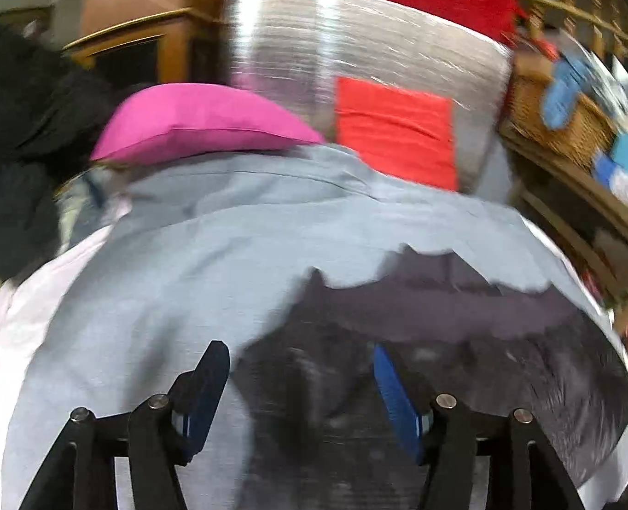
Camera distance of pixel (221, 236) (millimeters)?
392
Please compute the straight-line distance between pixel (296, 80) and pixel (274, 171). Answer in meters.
0.403
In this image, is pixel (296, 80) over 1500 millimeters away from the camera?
No.
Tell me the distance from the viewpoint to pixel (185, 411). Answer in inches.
2.5
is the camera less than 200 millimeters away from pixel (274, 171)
No.
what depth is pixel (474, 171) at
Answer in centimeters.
90.1
